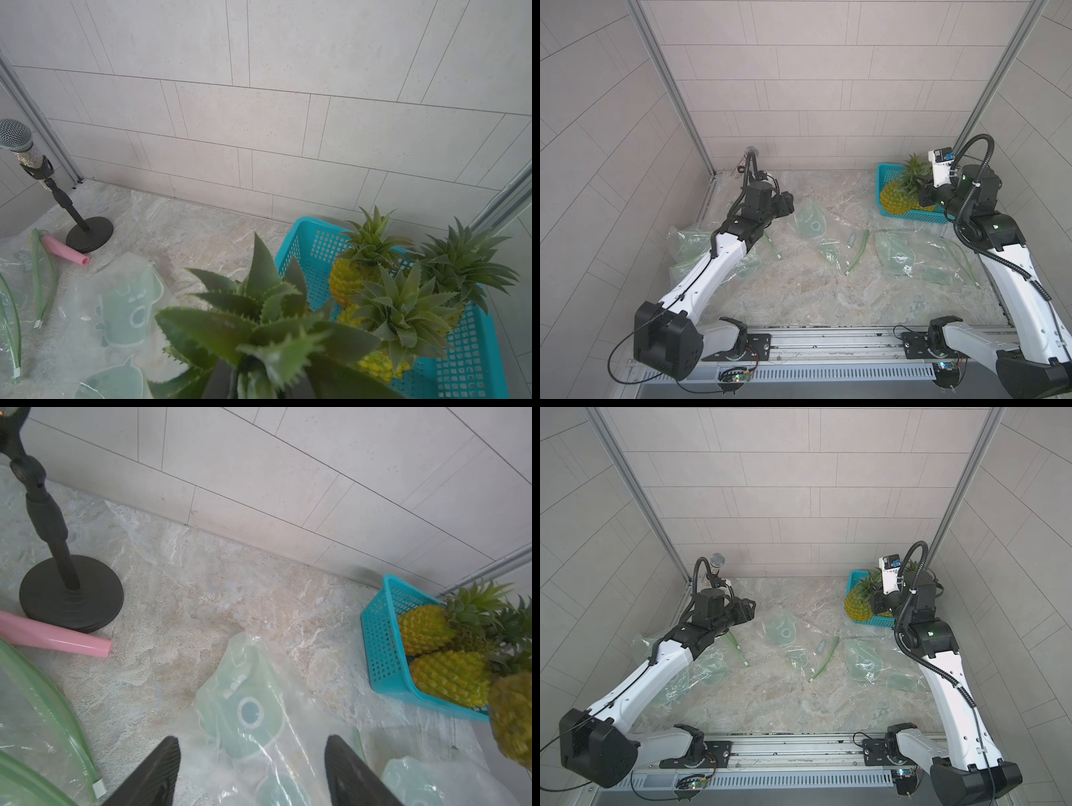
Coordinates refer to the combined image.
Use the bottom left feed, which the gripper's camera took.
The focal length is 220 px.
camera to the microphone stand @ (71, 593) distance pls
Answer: 0.280 metres
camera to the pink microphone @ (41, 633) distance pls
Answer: 0.240 metres
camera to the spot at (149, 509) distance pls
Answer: 0.433 metres
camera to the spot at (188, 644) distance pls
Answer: 0.337 metres
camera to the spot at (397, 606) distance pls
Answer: 0.568 metres
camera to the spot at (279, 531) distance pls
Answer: 0.509 metres
